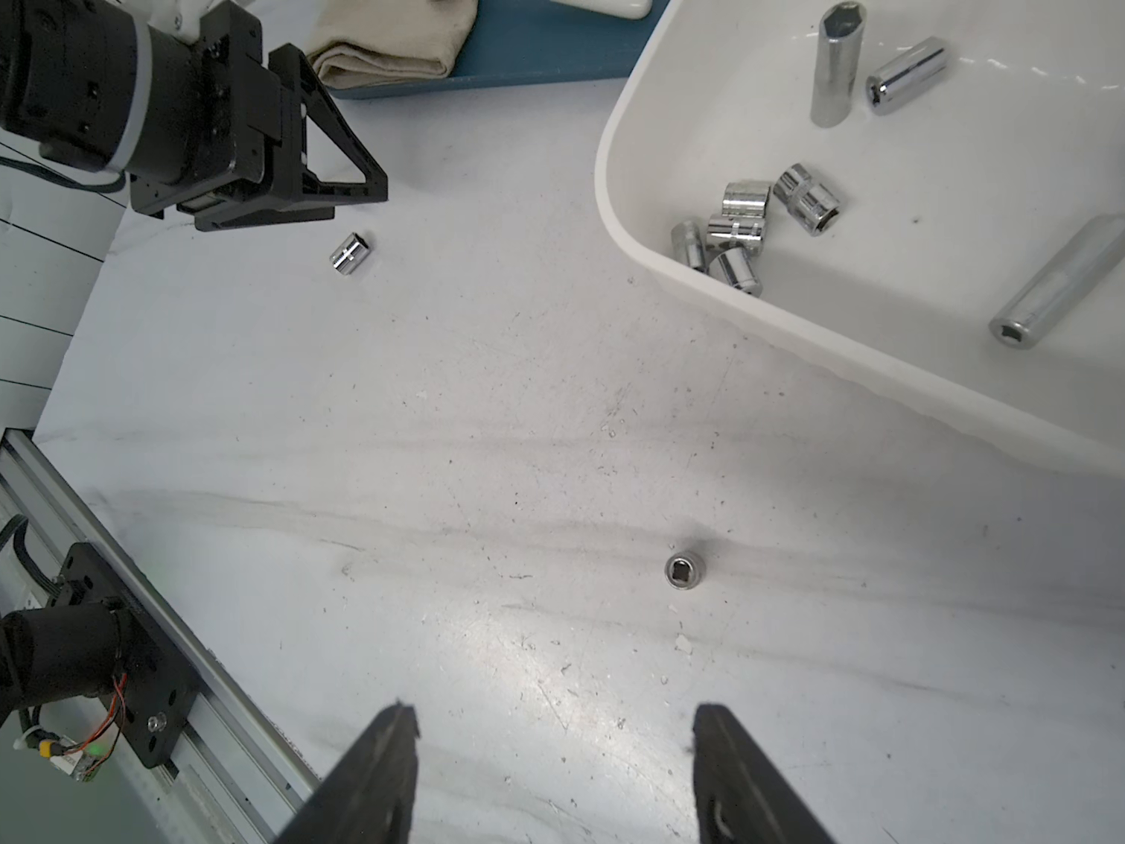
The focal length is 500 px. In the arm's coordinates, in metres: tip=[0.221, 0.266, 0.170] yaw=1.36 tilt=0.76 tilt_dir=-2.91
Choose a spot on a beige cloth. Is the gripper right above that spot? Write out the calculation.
Beige cloth: at (377, 42)
Where the gripper would land: (685, 632)
Error right in the picture ≈ -0.184 m
Error up in the picture ≈ 0.355 m
Picture right, in the arm's axes = (cos(yaw), sin(yaw)) = (cos(1.36), sin(1.36)) = (0.209, 0.978)
Picture up, in the arm's axes = (-sin(yaw), cos(yaw)) = (-0.978, 0.209)
Move = error right × picture right + error up × picture up = -0.184 × (0.209, 0.978) + 0.355 × (-0.978, 0.209) = (-0.386, -0.106) m
New position = tip + move = (0.221, 0.266) + (-0.386, -0.106) = (-0.165, 0.160) m
Distance to move = √((-0.386)² + (-0.106)²) = 0.400 m
Lined up (within 0.02 m)? 0.400 ≥ 0.02, so no
